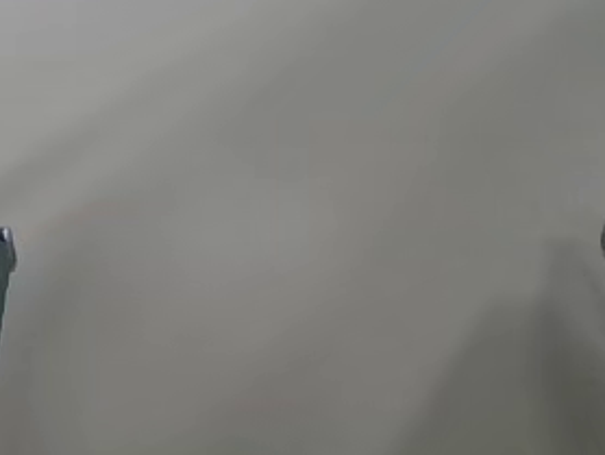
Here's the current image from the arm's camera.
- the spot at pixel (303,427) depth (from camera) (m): 0.10
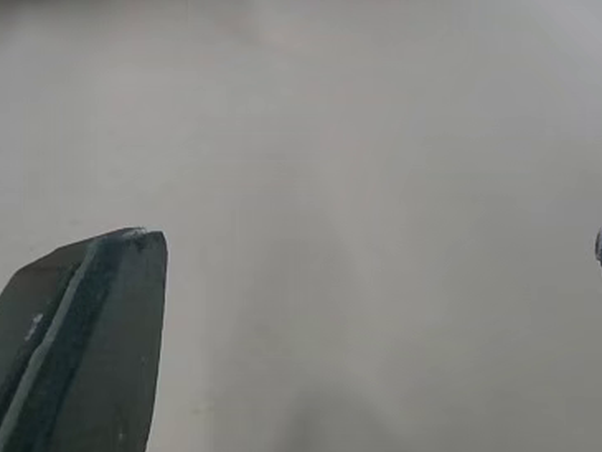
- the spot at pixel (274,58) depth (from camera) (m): 0.23
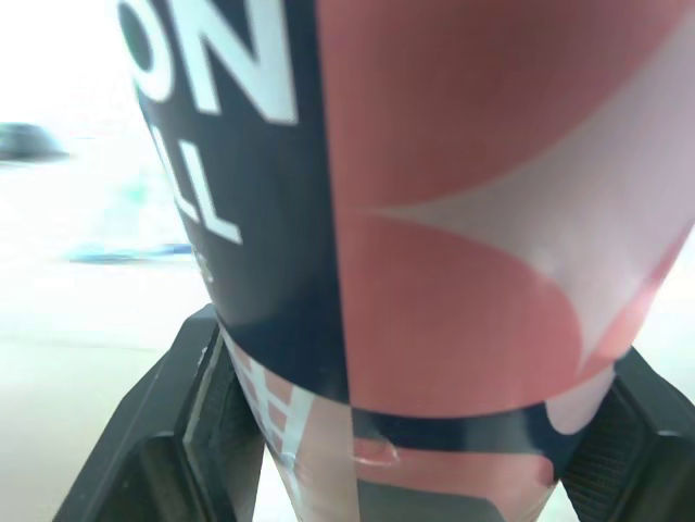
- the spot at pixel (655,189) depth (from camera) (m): 0.04
